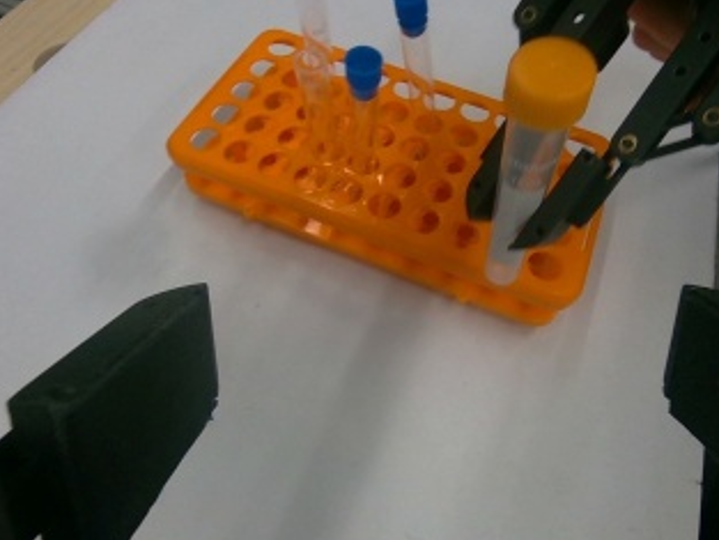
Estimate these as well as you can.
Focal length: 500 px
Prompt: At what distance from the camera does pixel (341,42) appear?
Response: About 40.1 cm.

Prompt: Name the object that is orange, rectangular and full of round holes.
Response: A test tube rack

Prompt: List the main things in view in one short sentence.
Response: An orange rack, several clear tubes with some blue or orange caps, and black gripper jaws are on or above a white surface.

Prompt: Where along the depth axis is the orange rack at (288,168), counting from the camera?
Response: It's 28.3 cm away.

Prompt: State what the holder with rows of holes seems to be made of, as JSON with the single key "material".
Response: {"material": "plastic"}

